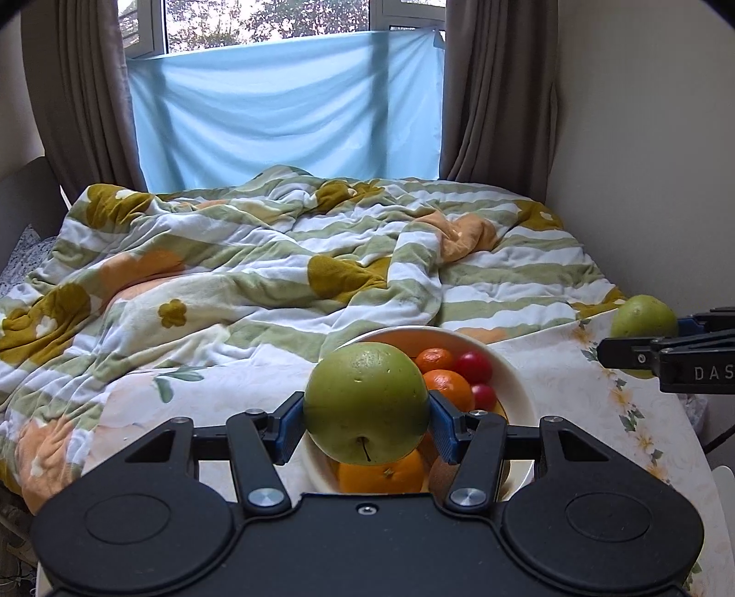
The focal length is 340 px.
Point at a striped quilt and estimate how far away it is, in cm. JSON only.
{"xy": [294, 262], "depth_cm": 70.4}
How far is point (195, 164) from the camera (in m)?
1.236
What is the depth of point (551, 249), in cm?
81.9
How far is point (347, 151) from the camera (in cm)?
130.3
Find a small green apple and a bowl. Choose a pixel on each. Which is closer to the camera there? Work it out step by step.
Small green apple: at (366, 397), depth ≈ 11.8 cm
Bowl: at (409, 339), depth ≈ 32.5 cm
Depths: 11.8 < 32.5
Closer to the camera: small green apple
